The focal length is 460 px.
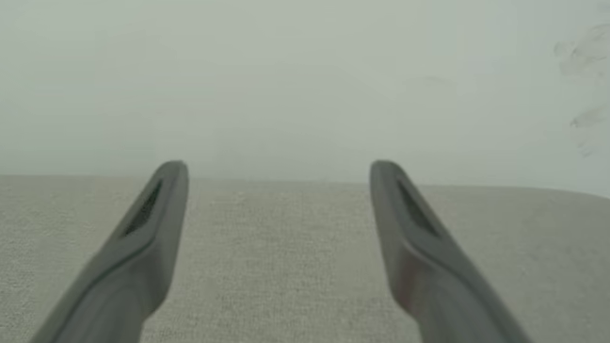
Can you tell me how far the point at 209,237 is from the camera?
0.385m

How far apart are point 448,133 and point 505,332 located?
2.012 ft

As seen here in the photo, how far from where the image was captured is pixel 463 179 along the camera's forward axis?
2.237 ft

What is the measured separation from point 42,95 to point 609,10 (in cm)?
77.9

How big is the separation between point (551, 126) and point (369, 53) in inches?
10.54

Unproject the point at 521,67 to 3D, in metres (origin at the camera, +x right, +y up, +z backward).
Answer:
(0.280, 0.136, -0.609)

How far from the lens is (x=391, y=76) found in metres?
0.624

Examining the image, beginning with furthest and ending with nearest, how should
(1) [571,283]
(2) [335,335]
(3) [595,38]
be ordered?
1. (3) [595,38]
2. (1) [571,283]
3. (2) [335,335]

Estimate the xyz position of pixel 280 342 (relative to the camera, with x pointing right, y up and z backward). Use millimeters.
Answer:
(-16, -105, -288)

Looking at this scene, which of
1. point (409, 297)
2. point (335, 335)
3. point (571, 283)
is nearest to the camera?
point (409, 297)

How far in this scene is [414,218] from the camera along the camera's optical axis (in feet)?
0.300

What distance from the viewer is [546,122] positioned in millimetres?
639

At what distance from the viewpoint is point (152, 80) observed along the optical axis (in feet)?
2.103

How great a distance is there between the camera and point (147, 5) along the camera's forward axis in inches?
23.53

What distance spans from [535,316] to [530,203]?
177 millimetres

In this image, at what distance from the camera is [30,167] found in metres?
0.711

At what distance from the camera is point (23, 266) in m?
0.343

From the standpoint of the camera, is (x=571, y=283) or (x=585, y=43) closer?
(x=571, y=283)

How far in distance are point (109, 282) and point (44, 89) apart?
2.288 feet

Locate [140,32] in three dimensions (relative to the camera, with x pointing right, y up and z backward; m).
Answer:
(-0.228, 0.193, -0.613)

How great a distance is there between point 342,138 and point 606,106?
35.0cm

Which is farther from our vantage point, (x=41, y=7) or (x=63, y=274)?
(x=41, y=7)

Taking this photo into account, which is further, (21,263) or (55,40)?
(55,40)
